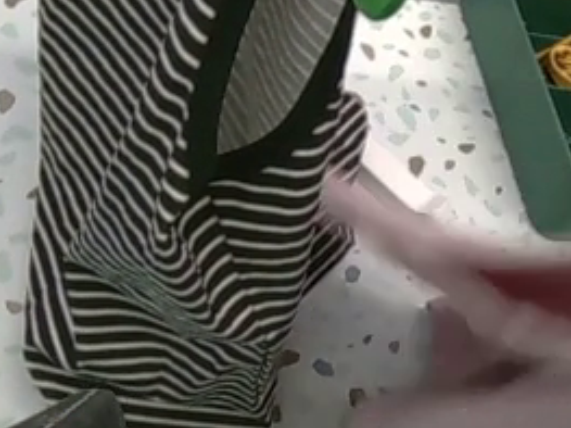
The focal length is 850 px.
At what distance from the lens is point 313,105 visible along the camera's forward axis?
1.097 ft

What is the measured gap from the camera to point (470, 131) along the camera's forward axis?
0.75 metres

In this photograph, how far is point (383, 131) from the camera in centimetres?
71.8

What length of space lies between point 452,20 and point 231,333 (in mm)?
523

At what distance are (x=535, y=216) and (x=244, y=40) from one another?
0.46m

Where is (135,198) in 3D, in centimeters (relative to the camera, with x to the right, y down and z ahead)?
(-6.1, -0.6, 36.8)

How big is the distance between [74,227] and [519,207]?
40.0cm

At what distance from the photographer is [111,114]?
16.93 inches

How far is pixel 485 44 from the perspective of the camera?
2.568 ft

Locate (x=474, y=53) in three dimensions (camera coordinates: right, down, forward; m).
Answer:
(0.181, -0.153, 0.804)

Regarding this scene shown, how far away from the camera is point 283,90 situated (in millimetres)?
324

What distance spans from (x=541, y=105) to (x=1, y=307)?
43.3 centimetres

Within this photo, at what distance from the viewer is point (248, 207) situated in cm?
36.4

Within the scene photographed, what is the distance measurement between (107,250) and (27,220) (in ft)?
0.61

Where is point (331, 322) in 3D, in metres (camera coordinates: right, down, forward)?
(0.033, 0.077, 0.601)

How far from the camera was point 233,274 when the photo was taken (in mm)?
388

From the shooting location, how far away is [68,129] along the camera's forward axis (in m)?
0.47

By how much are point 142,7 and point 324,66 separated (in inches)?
4.05
